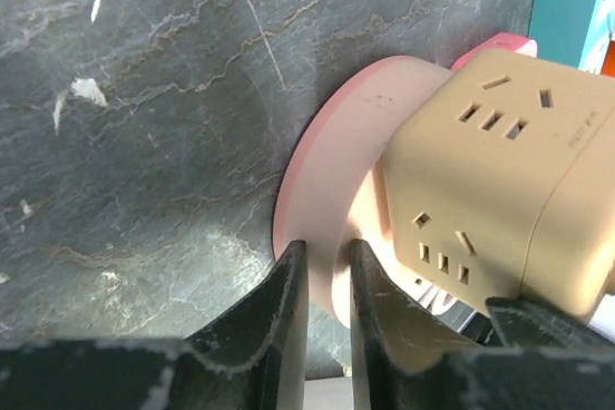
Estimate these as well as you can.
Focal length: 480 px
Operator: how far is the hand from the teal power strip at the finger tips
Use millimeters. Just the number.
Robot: 186
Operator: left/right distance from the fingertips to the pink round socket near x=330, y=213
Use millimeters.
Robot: 1 to the right
